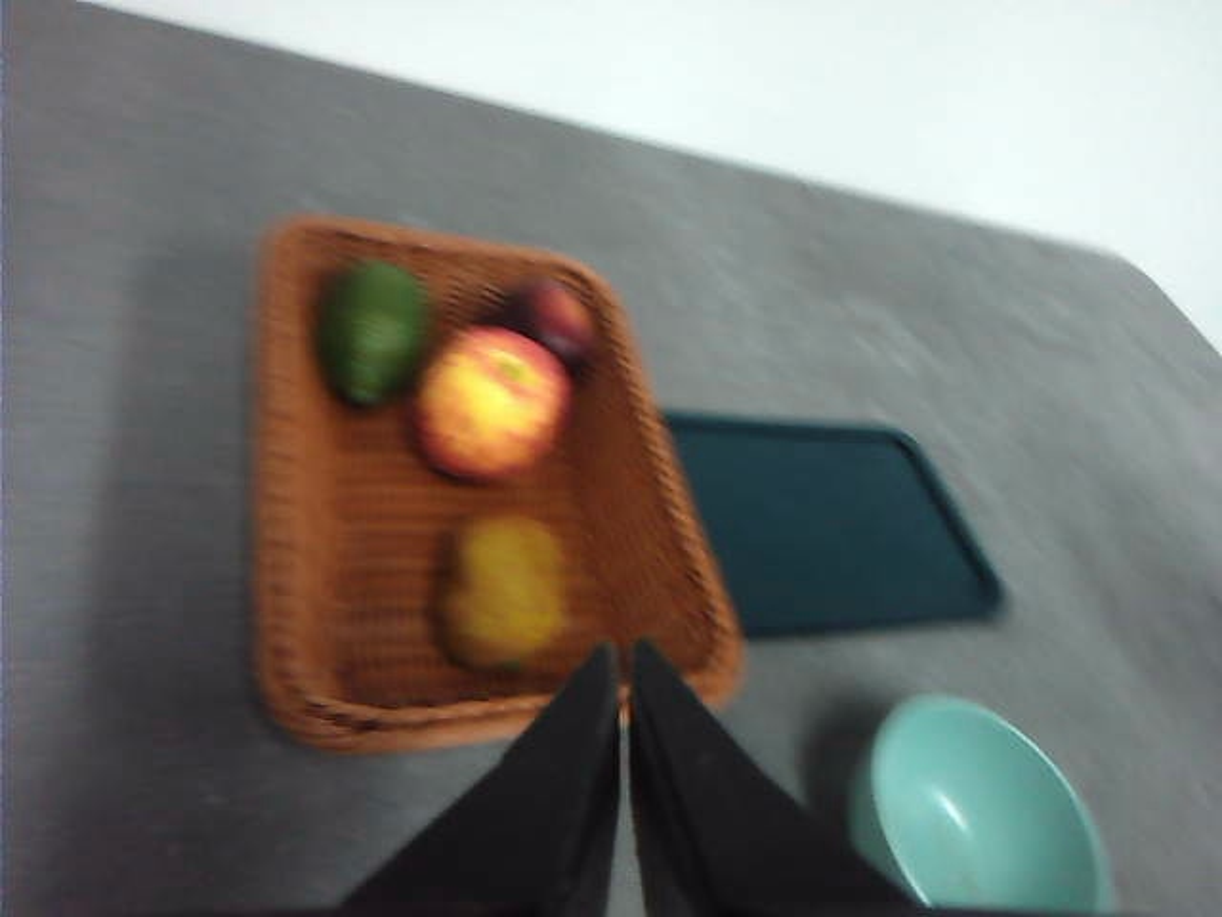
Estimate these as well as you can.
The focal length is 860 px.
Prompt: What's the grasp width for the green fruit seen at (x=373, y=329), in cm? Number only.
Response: 5.4

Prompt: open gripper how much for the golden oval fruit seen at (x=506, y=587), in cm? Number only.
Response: 5.1

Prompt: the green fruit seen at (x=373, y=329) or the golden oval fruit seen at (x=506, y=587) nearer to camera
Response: golden oval fruit

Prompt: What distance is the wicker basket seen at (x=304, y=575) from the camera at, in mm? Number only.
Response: 334

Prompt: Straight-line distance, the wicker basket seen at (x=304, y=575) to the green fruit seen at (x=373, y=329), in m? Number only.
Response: 0.140

